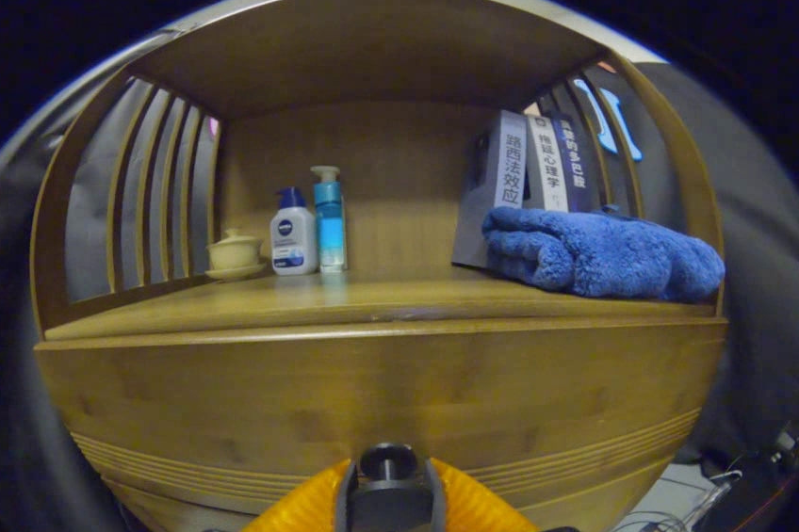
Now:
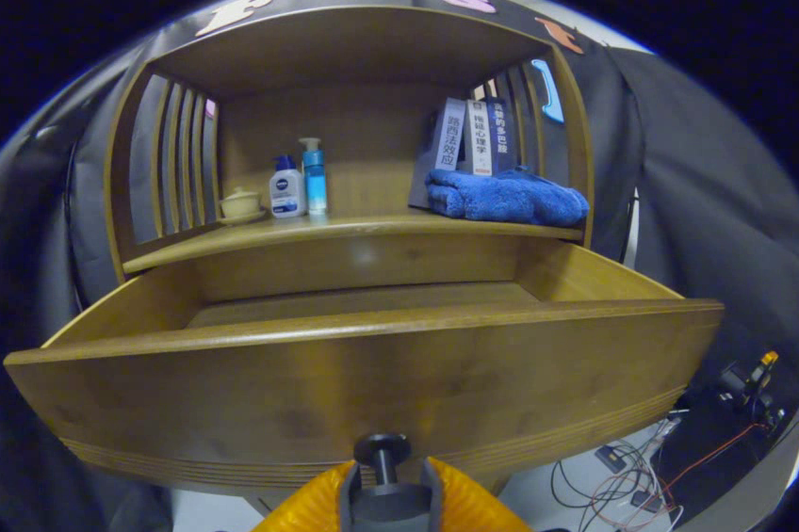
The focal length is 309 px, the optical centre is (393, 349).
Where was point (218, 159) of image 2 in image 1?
[215, 192]
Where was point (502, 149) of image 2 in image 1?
[579, 182]
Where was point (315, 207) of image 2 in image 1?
[329, 262]
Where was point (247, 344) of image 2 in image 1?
moved
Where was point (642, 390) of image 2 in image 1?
moved
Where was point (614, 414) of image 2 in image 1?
moved
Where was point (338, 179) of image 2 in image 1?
[361, 224]
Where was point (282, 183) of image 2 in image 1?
[285, 225]
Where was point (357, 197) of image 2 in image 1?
[386, 250]
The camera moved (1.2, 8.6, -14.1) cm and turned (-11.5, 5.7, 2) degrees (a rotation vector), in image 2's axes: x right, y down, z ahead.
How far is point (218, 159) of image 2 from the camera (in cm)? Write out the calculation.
Same point in image 1: (215, 192)
Lens distortion: too large to triangulate
Depth by eye ≈ 42.9 cm
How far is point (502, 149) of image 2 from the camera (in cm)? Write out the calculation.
Same point in image 1: (579, 182)
Lens distortion: too large to triangulate
Depth by eye ≈ 37.9 cm
